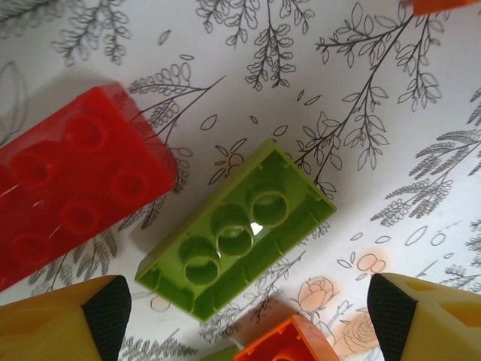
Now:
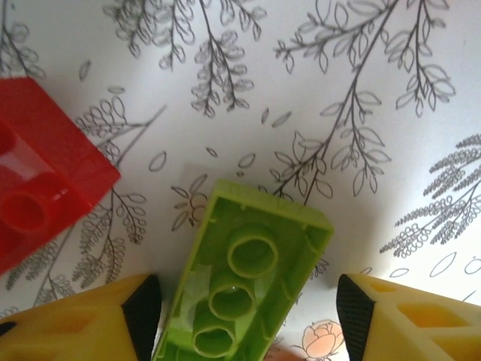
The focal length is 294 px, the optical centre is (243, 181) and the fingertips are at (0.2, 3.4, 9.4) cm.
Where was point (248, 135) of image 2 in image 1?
[285, 109]
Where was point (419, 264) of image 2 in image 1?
[399, 233]
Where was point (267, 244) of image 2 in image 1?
[284, 202]
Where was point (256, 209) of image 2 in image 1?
[292, 169]
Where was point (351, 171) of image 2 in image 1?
[358, 149]
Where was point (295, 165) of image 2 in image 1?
[317, 138]
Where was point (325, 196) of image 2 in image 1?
[336, 168]
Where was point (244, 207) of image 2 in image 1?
[288, 165]
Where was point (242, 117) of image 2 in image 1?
[282, 94]
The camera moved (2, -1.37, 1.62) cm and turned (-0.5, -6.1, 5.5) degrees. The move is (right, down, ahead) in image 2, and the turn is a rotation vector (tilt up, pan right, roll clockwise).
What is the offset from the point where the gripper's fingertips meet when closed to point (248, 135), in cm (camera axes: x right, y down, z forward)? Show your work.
Same point in image 1: (285, 109)
Lens distortion: small
Corrected for the turn = (285, 109) rotated by (0.5, 6.1, -5.5) degrees = (310, 100)
Disparity in x = 310 - 248 = 62 px
Pixels from centre = 310 - 243 = 67 px
Depth = (focal length * move right - pixels from centre * move ahead) / disparity = (294 * 2 - 67 * 1.62) / 62 = (588 - 108.54) / 62 = 479.46 / 62 = 7.7 cm
Right of the camera = (x - centre x) * depth / focal length = (248 - 243) * 7.7 / 294 = 0.1 cm
Down from the camera = (y - centre y) * depth / focal length = (135 - 181) * 7.7 / 294 = -1.2 cm
Offset = (right, down, depth) - fingertips = (0.1, -1.2, 7.7) - (0.2, 3.4, 9.4) = (-0.1, -4.6, -1.7) cm
If I closed now, would that point be between the fingertips? no
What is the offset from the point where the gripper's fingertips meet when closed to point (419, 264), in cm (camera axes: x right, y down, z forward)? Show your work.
Same point in image 1: (399, 233)
Lens distortion: small
Corrected for the turn = (399, 233) rotated by (0.5, 6.1, -5.5) degrees = (446, 216)
Disparity in y = 216 - 264 = -48 px
Pixels from centre = 216 - 181 = 35 px
Depth = (focal length * move down - pixels from centre * move ahead) / disparity = (294 * (-1.37) - 35 * 1.62) / (-48) = (-402.78 - 56.7) / (-48) = -459.48 / (-48) = 9.6 cm
Right of the camera = (x - centre x) * depth / focal length = (419 - 243) * 9.6 / 294 = 5.7 cm
Down from the camera = (y - centre y) * depth / focal length = (264 - 181) * 9.6 / 294 = 2.7 cm
Offset = (right, down, depth) - fingertips = (5.7, 2.7, 9.6) - (0.2, 3.4, 9.4) = (5.5, -0.7, 0.2) cm
If I closed now, would that point be between the fingertips? no
